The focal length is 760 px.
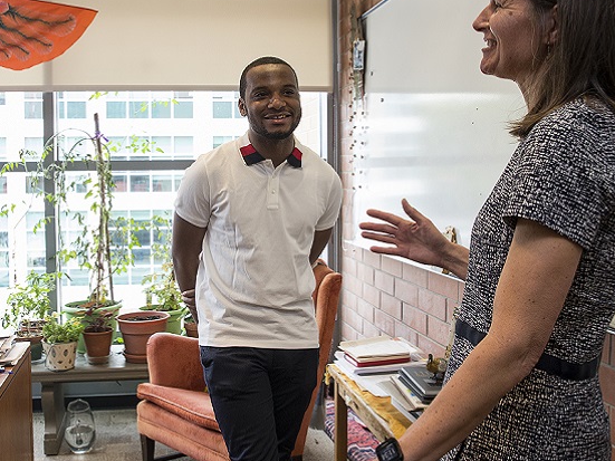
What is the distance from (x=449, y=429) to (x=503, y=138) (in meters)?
1.59

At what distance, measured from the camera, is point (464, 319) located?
1.14 metres

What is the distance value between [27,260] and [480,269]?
384 cm

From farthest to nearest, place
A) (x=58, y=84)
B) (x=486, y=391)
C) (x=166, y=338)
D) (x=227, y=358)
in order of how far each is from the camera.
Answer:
1. (x=58, y=84)
2. (x=166, y=338)
3. (x=227, y=358)
4. (x=486, y=391)

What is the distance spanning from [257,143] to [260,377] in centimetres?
71

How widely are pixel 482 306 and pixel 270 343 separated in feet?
4.03

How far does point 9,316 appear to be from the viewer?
417cm

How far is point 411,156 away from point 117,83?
181 cm

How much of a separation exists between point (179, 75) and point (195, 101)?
1.25 feet

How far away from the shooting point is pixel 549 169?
980 millimetres

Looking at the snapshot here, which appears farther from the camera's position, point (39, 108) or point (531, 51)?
point (39, 108)

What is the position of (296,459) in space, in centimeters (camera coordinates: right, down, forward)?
(-5, 97, 325)

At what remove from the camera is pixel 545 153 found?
991 millimetres

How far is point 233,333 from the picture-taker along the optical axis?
2.23 meters

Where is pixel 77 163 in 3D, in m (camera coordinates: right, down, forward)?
(-1.35, -0.39, 4.37)

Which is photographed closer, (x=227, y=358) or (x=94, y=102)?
(x=227, y=358)

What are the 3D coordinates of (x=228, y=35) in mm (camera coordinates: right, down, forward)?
(-445, -1095, 4234)

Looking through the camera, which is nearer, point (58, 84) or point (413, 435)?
point (413, 435)

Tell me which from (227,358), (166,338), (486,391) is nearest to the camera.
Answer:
(486,391)

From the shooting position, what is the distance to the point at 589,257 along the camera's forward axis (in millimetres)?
1012

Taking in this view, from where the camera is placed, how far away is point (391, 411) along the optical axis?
246 cm

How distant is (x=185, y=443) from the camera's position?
3.17 metres

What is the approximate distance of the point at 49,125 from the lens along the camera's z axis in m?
4.33
